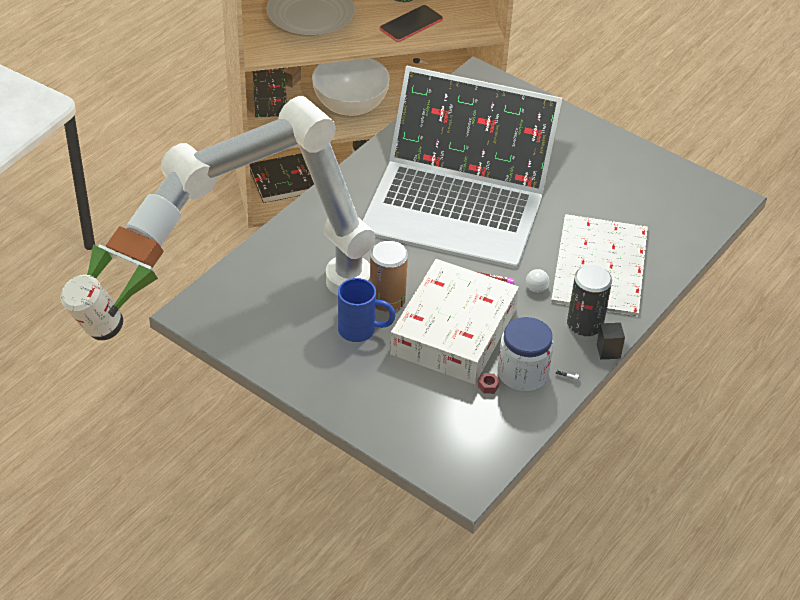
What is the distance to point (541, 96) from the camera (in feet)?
9.363

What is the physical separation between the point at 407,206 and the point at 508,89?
298mm

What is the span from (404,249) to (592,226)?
425 mm

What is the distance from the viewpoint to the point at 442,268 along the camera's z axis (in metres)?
2.681

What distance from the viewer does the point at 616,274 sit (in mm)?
2754

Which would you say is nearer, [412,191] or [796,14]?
[412,191]

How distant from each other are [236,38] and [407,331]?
119.1 cm

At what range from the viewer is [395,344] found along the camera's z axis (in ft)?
8.489

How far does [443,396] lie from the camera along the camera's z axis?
2550 mm

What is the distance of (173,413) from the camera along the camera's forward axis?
11.263 feet

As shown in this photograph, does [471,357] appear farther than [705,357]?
No

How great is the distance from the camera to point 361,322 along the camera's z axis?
102.16 inches

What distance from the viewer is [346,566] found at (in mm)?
3161

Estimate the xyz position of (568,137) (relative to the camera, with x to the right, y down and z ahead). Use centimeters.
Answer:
(34.4, -33.1, 303.8)

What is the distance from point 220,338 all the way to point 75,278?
1.302 ft

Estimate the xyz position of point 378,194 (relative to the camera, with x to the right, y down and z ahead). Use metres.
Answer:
(-0.042, -0.204, 2.882)

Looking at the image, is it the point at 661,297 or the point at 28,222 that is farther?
the point at 28,222
